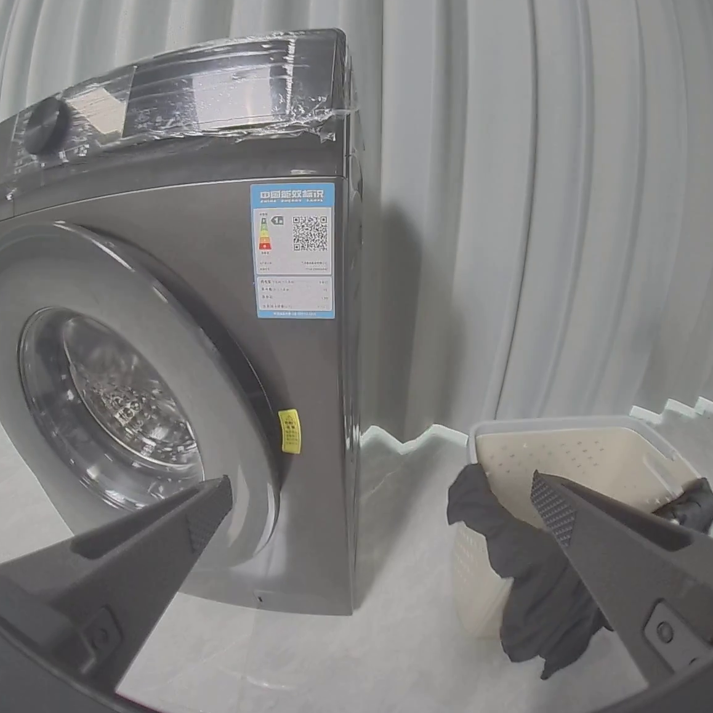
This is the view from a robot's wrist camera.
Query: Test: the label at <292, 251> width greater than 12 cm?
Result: no
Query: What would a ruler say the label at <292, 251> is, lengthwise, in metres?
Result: I'd put the label at <292, 251> at 0.109 m.
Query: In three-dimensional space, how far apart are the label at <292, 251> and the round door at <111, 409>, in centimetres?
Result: That's roughly 42.9 cm.
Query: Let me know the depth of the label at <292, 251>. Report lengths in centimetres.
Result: Somewhere near 24.9 cm.
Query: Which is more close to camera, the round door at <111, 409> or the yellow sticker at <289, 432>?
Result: The nearer one is the yellow sticker.
